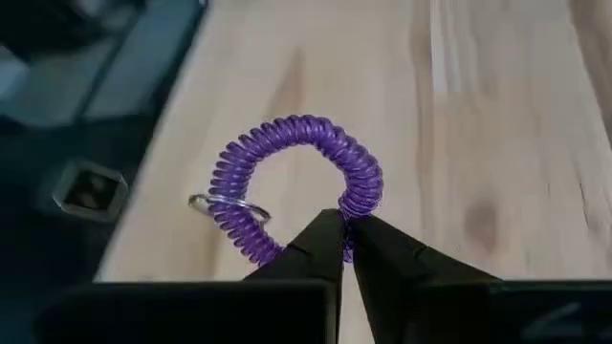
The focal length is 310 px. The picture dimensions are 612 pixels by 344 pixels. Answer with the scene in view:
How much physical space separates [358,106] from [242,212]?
0.163m

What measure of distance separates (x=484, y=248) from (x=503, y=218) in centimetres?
2.1

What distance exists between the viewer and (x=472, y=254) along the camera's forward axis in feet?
0.557

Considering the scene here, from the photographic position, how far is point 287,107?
0.257m

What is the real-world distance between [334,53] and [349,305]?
0.197m

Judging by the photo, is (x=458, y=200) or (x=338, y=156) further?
(x=458, y=200)

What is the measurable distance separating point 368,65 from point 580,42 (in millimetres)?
136

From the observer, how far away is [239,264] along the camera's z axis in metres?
0.209

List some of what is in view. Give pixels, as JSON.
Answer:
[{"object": "purple coil ring", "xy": [297, 182]}]

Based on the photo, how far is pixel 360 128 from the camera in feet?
0.741

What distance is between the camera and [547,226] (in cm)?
16.4

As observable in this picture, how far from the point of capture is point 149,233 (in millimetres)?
238

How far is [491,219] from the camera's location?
0.174 m

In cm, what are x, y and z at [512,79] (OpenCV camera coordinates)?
(13.0, -6.1, 20.4)

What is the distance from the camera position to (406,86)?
0.228 meters

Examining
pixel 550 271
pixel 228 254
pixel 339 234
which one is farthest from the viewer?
pixel 228 254

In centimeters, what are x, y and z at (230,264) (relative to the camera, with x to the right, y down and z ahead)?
(-5.4, 6.1, 21.1)

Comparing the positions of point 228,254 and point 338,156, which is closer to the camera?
point 338,156
